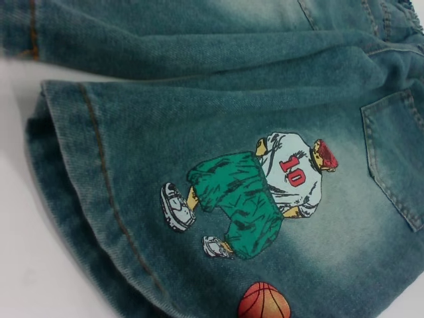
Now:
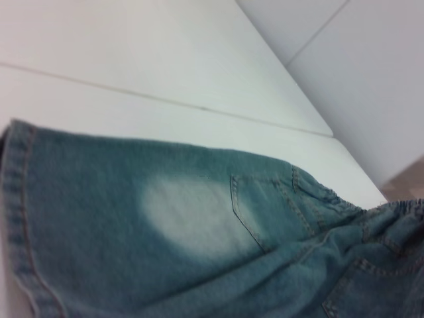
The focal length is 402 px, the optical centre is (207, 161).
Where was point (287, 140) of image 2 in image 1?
out of view
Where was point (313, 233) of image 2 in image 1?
[375, 28]
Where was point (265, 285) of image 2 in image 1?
[312, 58]
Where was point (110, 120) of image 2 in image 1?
out of view
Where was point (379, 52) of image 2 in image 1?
out of view
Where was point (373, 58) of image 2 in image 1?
out of view
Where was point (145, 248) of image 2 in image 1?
out of view
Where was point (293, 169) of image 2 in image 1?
out of view
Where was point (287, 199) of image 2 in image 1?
out of view
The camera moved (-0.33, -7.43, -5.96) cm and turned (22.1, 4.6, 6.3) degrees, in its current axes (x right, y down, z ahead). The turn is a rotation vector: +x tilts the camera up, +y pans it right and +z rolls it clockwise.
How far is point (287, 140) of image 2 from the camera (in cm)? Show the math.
Match in image 1: out of view, so can't triangulate
Depth ≈ 69.5 cm
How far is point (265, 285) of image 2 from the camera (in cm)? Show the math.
Match in image 1: (312, 58)
Lens distortion: small
Corrected for the turn = (312, 58) rotated by (-22.1, -4.6, -6.3) degrees = (273, 207)
Disparity in y = 207 − 285 = -78 px
Pixels from centre = 207 − 161 = 46 px
Depth = (focal length × move down − pixels from centre × move ahead) / disparity = (402 × (-7.43) − 46 × (-5.96)) / (-78) = (-2986.86 − (-274.16)) / (-78) = -2712.7 / (-78) = 34.8 cm
